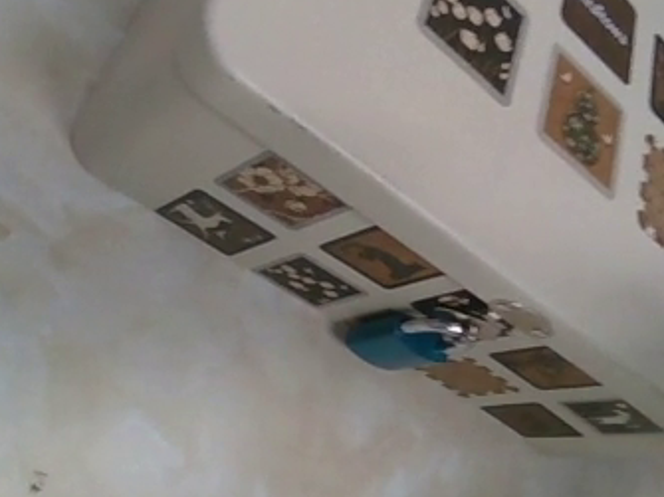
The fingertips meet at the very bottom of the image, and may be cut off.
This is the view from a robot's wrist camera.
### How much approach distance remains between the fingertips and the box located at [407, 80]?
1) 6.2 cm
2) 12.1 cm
2

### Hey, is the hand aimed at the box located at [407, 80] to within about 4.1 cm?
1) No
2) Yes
2

